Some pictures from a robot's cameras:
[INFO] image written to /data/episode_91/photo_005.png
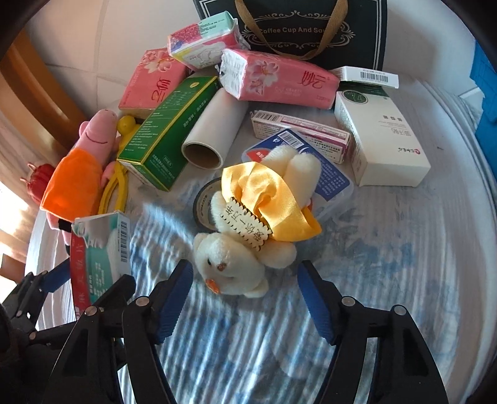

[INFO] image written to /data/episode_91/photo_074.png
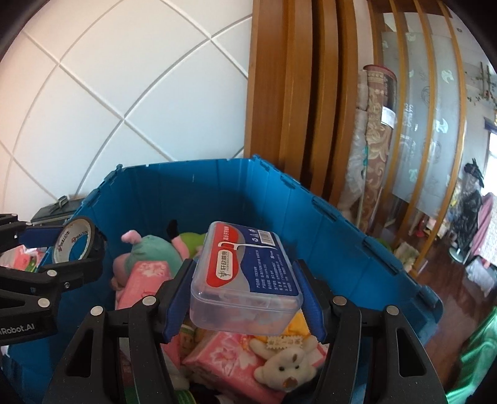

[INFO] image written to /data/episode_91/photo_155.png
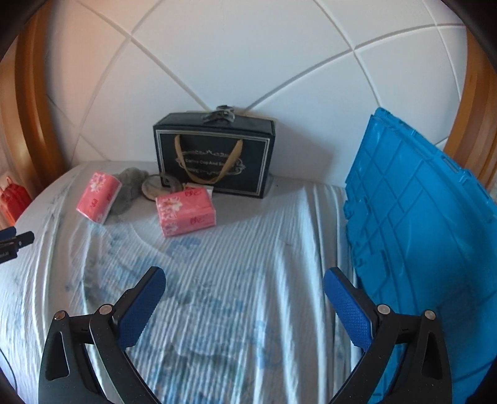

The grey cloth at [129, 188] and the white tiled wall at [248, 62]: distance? 41cm.
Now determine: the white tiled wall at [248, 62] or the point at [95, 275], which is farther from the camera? The white tiled wall at [248, 62].
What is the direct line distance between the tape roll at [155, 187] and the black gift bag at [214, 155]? 19cm.
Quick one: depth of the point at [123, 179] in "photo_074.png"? 41cm.
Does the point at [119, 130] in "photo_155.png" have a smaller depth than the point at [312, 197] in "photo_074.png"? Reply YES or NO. NO.
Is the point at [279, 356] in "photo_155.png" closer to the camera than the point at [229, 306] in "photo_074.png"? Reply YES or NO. NO.
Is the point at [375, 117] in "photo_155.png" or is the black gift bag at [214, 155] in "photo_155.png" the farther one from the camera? The black gift bag at [214, 155] in "photo_155.png".
